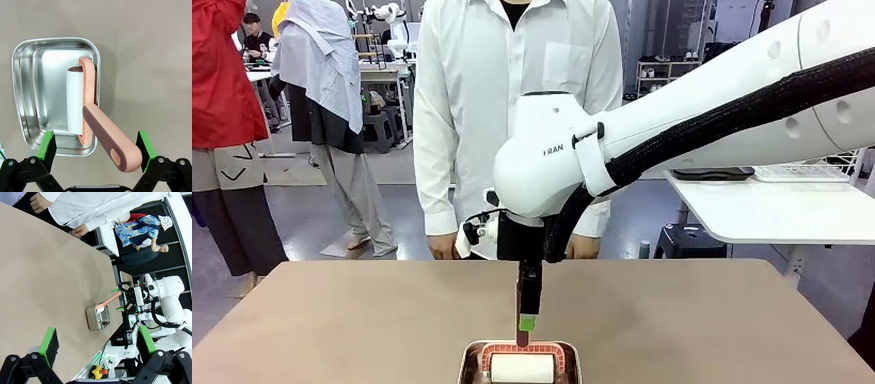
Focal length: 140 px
Which one is less deep in the scene, the roller located at (91, 116) or the point at (174, 86)? Answer in JSON.
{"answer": "roller located at (91, 116)"}
Estimate, in the real 3D scene, the distance from the roller located at (91, 116) to the point at (96, 153). (in centimeters) Answer in JSON.
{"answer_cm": 16.4}
What is the distance between the camera and the point at (53, 100) (centimeters)? Answer in JSON.
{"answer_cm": 25.9}
From the camera's viewpoint, is the point at (43, 173) closer in than the point at (148, 114)? Answer in JSON.
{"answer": true}
Find the depth of the point at (96, 153). (in centimeters) Answer in JSON.
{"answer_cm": 29.4}
Of the point at (103, 14) and the point at (55, 140), which has the smaller depth? Answer in JSON.
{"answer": "point at (103, 14)"}
